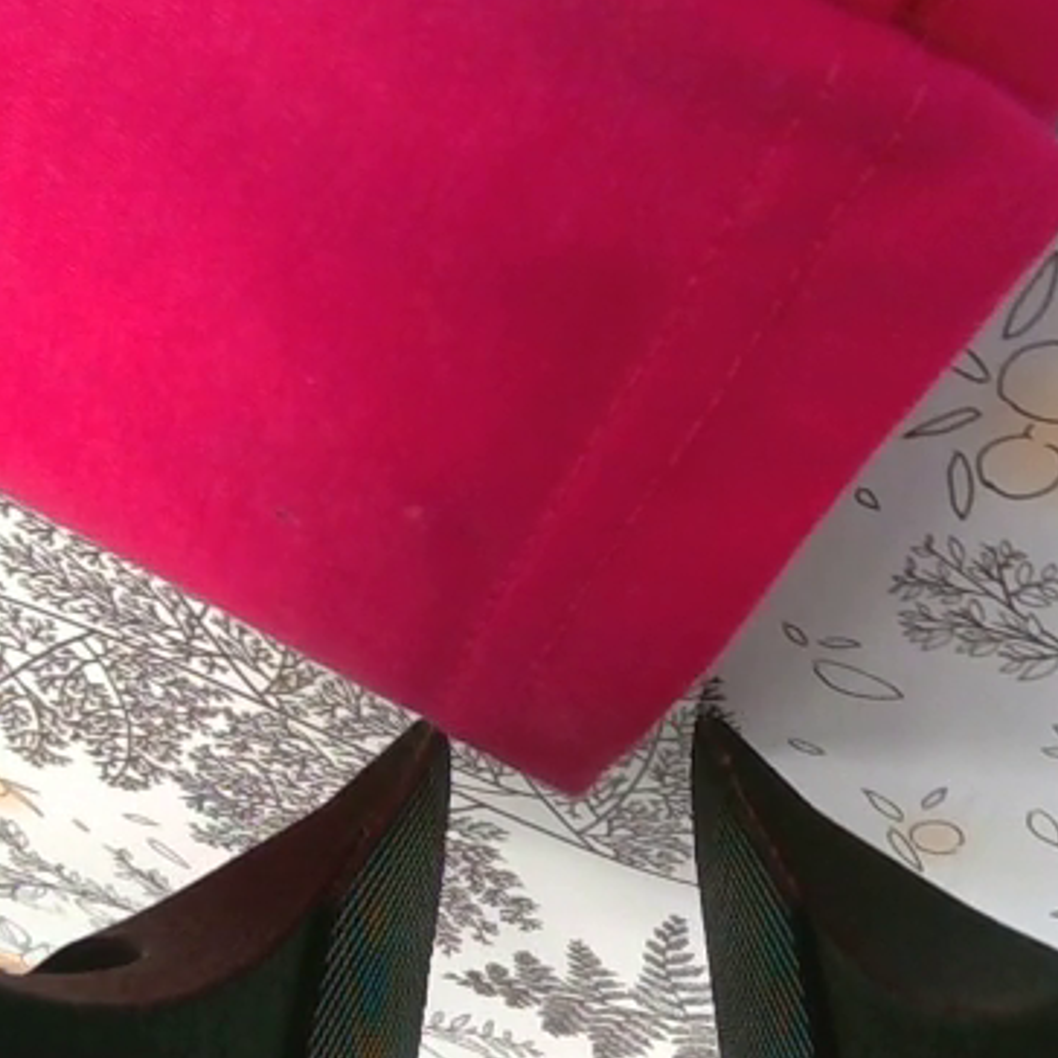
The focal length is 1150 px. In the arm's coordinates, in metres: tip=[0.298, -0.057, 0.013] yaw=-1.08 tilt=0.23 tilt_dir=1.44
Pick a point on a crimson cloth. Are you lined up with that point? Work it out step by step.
Crimson cloth: pixel (446, 268)
Spot straight below the gripper: (575, 714)
Gap right in the image ≈ -0.008 m
Gap up in the image ≈ 0.069 m
Image right, in the arm's axes = (cos(yaw), sin(yaw)) = (cos(-1.08), sin(-1.08)) = (0.471, -0.882)
Image up, in the arm's axes = (-sin(yaw), cos(yaw)) = (0.882, 0.471)
Move = gap right × image right + gap up × image up = -0.008 × (0.471, -0.882) + 0.069 × (0.882, 0.471) = (0.057, 0.040) m
New position = tip + move = (0.298, -0.057) + (0.057, 0.040) = (0.355, -0.017) m
Length of the move = √(0.057² + 0.040²) = 0.070 m
Lined up (within 0.02 m)? 0.070 ≥ 0.02, so no
